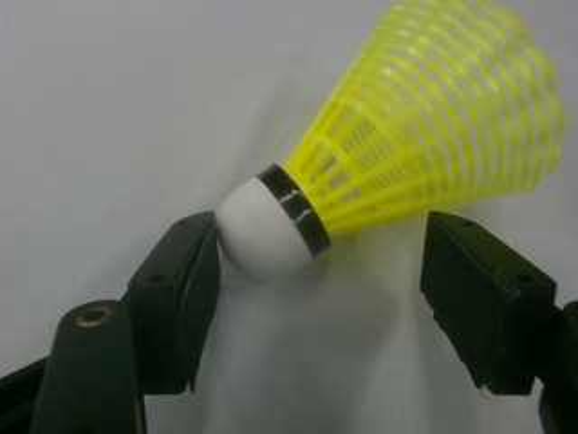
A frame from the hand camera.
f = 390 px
Prompt: How far back from the lens is the yellow shuttlecock at column 403, row 154? Round it. Say it as you would aloud.
Response: nine centimetres

Prompt: Need depth of the spot at pixel column 378, row 122 from the camera. Round it. Say it as you would aloud.
Response: nine centimetres

Prompt: Depth reading at the spot at pixel column 0, row 266? Round it. Say it as you would aloud.
Response: ten centimetres

